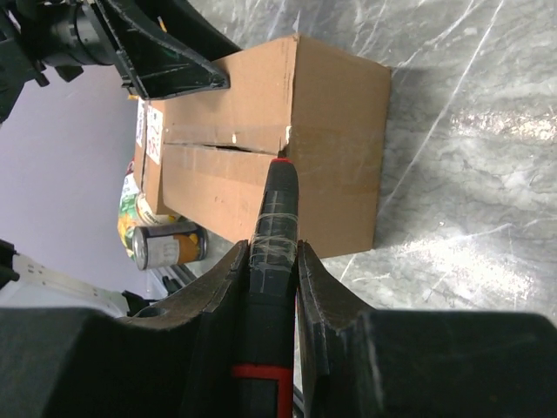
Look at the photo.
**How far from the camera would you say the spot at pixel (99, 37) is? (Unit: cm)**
29.4

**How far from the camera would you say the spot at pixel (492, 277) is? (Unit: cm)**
23.1

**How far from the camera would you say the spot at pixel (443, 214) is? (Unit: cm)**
25.6

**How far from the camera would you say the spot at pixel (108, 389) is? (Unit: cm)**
3.9

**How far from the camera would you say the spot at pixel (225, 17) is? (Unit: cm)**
51.0

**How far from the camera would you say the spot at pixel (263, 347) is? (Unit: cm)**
10.5

